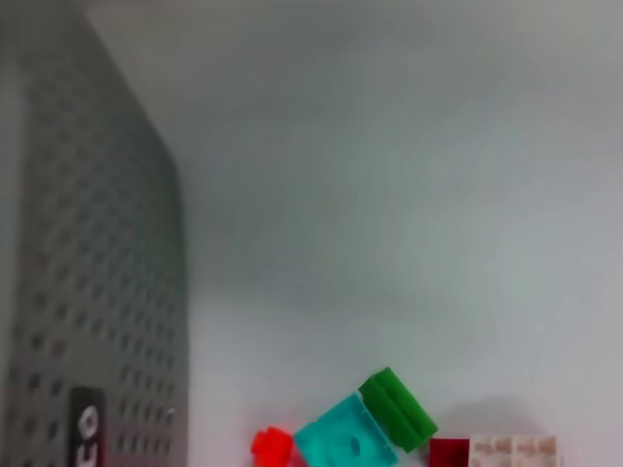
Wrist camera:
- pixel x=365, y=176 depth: 298 mm
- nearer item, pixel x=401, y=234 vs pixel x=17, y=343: Pixel x=17, y=343
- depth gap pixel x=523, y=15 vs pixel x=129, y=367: 108 mm
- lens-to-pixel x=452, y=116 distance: 302 mm
